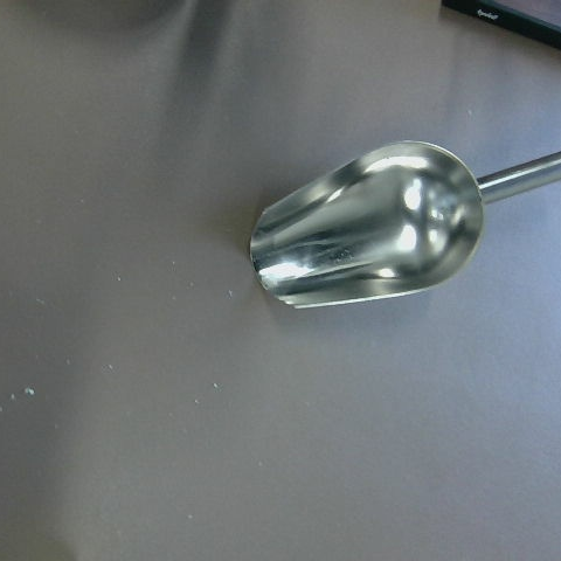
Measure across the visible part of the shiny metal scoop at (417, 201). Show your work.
Real span: about 9.3 cm
Edge pixels: (390, 145), (453, 272)
Span in pixels = sqrt((453 - 390)^2 + (272 - 145)^2) = 142 px
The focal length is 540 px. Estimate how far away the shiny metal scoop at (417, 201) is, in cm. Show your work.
Depth = focal length * real span / span in pixels = 540 * 9.3 / 142 = 35.4 cm
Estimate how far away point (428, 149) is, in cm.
34.9
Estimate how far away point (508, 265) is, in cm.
39.7
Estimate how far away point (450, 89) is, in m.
0.398
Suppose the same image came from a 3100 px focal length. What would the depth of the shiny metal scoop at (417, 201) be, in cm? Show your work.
Depth = focal length * real span / span in pixels = 3100 * 9.3 / 142 = 203.0 cm
